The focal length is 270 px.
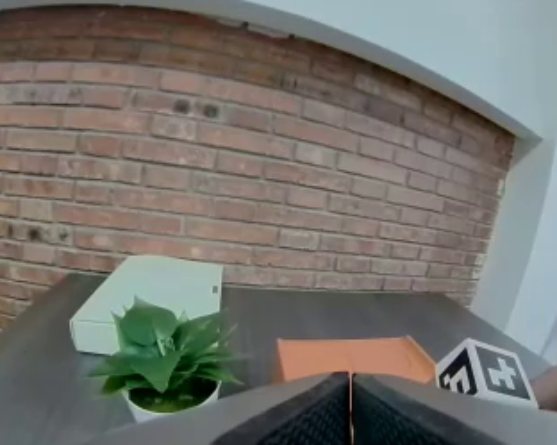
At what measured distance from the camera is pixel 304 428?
68 millimetres

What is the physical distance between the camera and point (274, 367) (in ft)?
1.481

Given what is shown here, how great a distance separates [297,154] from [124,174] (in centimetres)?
45.0

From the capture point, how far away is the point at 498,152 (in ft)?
2.662

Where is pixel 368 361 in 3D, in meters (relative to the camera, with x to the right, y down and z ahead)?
(0.133, 0.219, 0.372)

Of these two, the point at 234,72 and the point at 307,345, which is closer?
the point at 307,345

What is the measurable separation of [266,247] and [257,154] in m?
0.253

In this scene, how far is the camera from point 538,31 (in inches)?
22.61

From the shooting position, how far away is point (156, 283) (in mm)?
580

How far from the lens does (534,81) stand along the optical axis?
61.5 centimetres

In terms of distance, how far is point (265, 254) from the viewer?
76.9cm

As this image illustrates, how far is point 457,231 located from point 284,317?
713 mm

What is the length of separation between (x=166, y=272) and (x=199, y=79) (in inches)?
18.66

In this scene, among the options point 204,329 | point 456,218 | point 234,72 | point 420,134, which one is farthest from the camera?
point 456,218

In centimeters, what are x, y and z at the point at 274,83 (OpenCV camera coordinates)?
(-2.3, -36.5, 68.6)

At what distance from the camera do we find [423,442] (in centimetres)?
5.0

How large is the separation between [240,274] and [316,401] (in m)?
0.707

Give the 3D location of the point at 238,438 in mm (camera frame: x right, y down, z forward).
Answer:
(-13, 54, 58)

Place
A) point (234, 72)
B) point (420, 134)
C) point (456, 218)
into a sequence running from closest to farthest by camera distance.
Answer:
point (234, 72), point (420, 134), point (456, 218)

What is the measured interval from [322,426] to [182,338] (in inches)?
10.52

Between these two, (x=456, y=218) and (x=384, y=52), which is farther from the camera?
(x=456, y=218)

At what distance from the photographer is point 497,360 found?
0.567 feet
